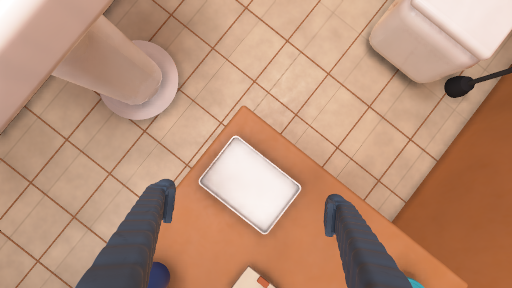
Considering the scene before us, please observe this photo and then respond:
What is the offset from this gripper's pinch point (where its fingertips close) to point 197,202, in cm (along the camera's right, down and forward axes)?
(-11.0, 3.8, 15.6)

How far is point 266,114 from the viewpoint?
49.64 inches

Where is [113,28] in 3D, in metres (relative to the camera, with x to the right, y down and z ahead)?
(-0.491, -0.398, 0.770)

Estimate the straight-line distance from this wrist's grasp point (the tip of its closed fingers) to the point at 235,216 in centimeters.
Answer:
17.4

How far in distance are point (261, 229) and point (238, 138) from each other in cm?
18.6

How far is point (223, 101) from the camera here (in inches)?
49.46

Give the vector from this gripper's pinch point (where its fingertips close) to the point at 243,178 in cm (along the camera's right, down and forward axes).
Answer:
(-1.8, -1.0, 15.7)

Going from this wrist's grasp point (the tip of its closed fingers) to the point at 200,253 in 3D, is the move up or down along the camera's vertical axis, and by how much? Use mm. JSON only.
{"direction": "down", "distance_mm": 140}

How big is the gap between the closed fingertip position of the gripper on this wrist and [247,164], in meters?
0.16

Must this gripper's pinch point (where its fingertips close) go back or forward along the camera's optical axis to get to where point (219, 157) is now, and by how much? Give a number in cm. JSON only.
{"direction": "forward", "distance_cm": 15.4}

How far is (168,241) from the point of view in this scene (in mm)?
445

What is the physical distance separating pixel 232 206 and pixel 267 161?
0.371 ft

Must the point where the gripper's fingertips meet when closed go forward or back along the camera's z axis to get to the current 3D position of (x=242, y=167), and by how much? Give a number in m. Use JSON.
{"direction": "forward", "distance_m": 0.157}

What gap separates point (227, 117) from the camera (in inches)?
49.40

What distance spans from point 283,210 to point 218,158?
163 mm

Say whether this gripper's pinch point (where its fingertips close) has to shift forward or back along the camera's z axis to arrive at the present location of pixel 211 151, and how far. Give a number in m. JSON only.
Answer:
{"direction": "forward", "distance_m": 0.159}

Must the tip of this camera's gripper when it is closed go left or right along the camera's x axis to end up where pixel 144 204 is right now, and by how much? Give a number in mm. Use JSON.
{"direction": "left", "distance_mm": 88}

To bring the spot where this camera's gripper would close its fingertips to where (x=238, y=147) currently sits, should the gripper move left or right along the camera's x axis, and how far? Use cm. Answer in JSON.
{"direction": "left", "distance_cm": 2.8}

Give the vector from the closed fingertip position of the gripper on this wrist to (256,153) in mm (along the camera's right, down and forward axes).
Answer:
(8, -60, 157)

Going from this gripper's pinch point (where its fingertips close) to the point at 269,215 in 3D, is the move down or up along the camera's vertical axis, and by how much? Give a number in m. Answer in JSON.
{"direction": "down", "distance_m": 0.065}
